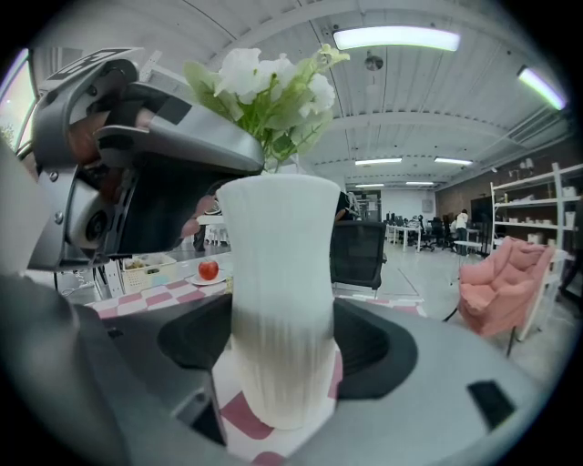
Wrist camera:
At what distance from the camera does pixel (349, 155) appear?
346.5 centimetres

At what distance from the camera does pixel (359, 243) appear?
106.3 centimetres

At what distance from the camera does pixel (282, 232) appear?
6.2 centimetres

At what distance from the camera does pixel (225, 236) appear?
410.5 centimetres

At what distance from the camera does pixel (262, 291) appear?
6.7 centimetres

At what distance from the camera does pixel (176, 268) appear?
56.4 centimetres

